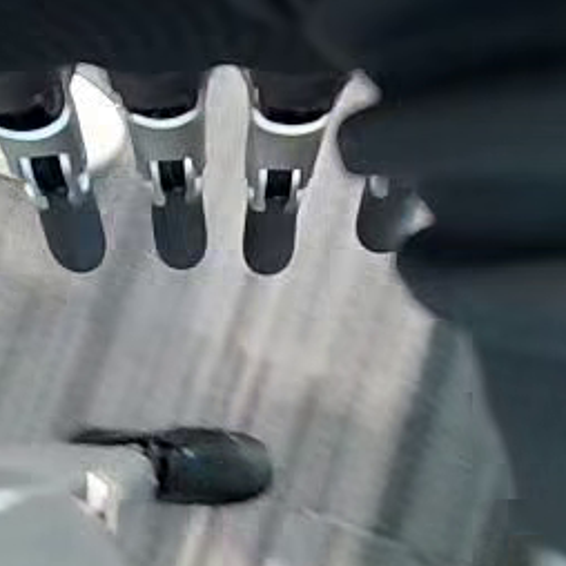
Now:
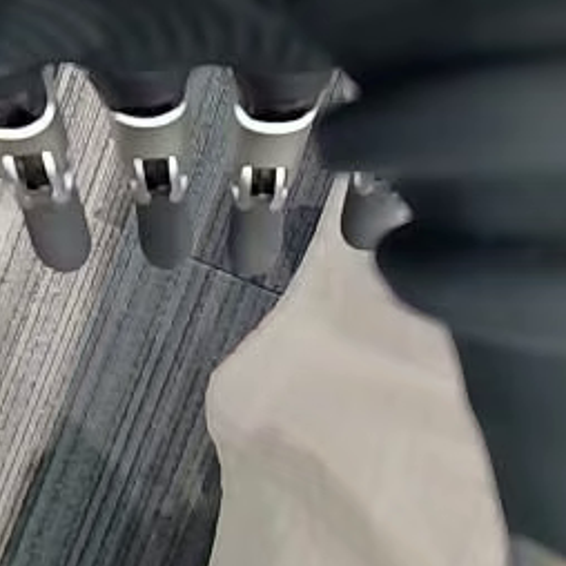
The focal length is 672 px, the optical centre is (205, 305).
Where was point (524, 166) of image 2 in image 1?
on the gripper
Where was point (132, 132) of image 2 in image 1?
on the gripper
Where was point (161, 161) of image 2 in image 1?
on the gripper
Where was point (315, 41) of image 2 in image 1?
on the gripper
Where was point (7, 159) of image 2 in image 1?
on the gripper
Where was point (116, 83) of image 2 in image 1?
on the gripper
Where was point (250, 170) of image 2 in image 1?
on the gripper
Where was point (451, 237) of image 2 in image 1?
on the gripper
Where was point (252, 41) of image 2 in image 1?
on the gripper
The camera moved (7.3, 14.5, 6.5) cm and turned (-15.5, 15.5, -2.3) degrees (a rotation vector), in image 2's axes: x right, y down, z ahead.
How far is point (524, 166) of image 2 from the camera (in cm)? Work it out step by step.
In image 1: it moves with the camera, so can't triangulate
Depth ≈ 5.1 cm
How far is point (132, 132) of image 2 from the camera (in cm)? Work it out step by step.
In image 1: it moves with the camera, so can't triangulate
Depth ≈ 14.9 cm
